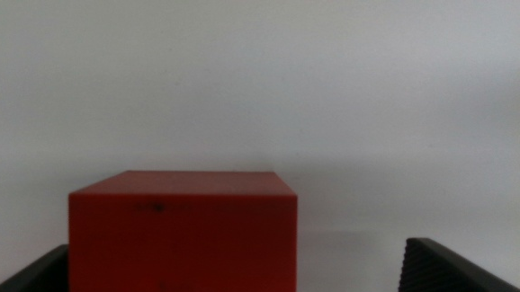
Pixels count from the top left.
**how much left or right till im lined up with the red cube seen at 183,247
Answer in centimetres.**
With respect to the gripper tips, the lateral displacement of the red cube seen at 183,247 is 1.8 centimetres to the left.

